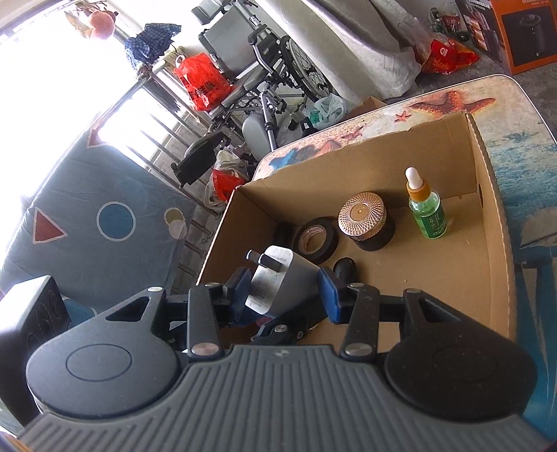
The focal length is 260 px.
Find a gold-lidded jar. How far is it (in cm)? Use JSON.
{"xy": [364, 218], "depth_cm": 28.1}
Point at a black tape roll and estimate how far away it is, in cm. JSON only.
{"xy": [322, 225], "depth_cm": 36.4}
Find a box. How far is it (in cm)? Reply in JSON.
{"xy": [465, 267], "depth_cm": 21.4}
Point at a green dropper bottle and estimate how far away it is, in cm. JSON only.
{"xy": [424, 203], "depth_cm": 22.0}
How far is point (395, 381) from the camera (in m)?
0.04
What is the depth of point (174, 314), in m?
0.09
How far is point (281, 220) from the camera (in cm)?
41.1
